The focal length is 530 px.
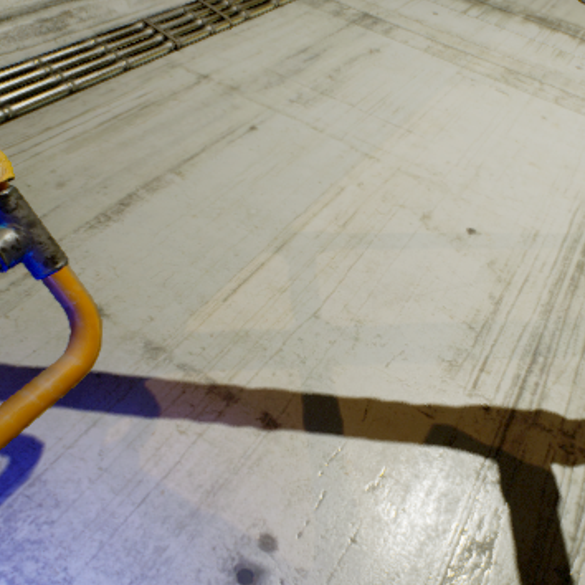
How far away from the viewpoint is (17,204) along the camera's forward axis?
139 cm

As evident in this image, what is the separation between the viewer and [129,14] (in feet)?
12.3

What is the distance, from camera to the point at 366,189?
2.85 m

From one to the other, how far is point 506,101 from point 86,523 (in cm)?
365

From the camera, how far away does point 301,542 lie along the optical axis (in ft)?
5.29

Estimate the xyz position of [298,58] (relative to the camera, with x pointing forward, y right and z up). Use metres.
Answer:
(3.81, 0.06, 1.66)

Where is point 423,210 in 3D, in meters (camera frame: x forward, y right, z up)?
(2.77, 0.71, 0.44)

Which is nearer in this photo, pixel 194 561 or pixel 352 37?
pixel 194 561

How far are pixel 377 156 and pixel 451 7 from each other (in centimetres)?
281

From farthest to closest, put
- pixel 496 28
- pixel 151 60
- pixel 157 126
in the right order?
pixel 496 28 > pixel 151 60 > pixel 157 126

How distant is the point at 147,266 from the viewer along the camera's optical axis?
2339 millimetres

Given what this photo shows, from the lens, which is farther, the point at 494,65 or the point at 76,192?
the point at 494,65

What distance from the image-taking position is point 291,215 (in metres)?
2.64

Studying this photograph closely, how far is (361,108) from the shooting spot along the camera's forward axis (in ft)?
11.3

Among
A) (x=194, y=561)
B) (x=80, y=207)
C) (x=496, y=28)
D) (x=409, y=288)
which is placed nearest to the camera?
(x=194, y=561)

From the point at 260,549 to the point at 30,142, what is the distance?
7.58 ft

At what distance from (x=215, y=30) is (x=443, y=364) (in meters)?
3.05

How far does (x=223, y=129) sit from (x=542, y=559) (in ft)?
8.58

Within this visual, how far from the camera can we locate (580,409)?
199cm

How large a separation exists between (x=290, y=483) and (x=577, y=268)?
1839mm

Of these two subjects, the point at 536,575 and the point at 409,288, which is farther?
the point at 409,288

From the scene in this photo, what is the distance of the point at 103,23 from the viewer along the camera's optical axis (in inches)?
142

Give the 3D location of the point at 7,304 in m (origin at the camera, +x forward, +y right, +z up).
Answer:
(2.15, -1.06, -0.05)
